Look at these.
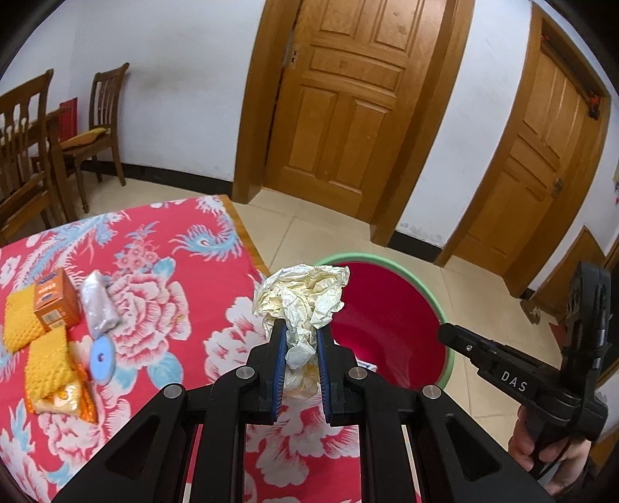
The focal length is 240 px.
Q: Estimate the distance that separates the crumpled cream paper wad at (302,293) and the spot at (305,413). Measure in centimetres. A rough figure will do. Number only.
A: 12
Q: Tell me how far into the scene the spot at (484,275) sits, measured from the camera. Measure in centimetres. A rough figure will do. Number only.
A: 146
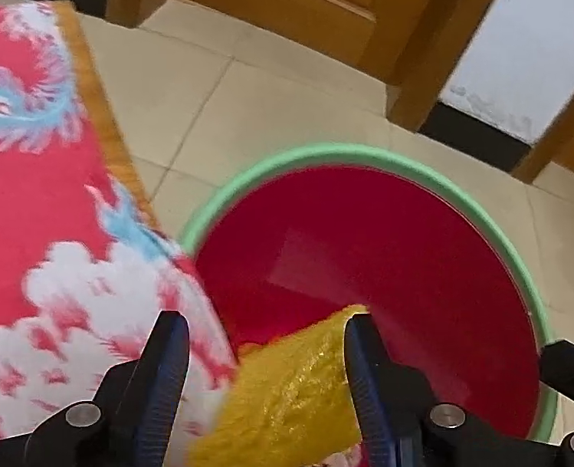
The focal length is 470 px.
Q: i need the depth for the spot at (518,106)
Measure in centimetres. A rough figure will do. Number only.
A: 122
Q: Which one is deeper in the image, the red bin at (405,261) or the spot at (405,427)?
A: red bin at (405,261)
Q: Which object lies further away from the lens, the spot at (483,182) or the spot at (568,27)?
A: spot at (483,182)
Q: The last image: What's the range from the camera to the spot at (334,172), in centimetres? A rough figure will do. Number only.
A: 32
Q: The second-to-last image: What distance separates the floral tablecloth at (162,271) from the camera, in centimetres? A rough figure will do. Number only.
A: 24
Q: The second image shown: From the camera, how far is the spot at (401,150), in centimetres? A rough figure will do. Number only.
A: 127
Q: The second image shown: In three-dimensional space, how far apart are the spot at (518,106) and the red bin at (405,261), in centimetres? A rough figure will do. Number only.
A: 110
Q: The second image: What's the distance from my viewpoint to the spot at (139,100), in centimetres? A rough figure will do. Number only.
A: 108
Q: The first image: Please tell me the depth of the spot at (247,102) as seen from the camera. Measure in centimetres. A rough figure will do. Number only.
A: 100
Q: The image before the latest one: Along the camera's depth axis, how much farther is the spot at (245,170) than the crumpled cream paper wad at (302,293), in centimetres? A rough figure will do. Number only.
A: 114
